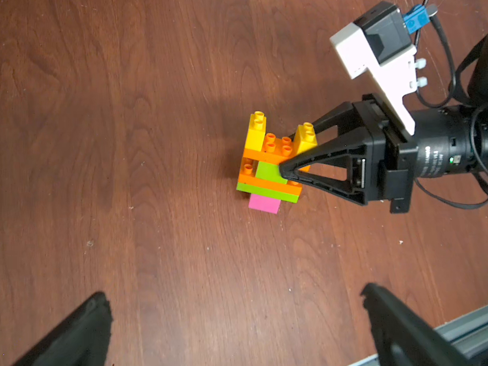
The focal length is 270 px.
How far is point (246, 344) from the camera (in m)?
0.270
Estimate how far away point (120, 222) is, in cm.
26.0
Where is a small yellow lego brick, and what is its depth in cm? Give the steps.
Location: (256, 129)
Opposite edges: (253, 149), (260, 111)
Span in pixels = √((260 − 253)² + (149 − 111)²) = 39 px
True span ≈ 3.7 cm
Depth = focal length × true span / span in pixels = 270 × 3.7 / 39 = 25.6 cm
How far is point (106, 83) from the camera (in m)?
0.288
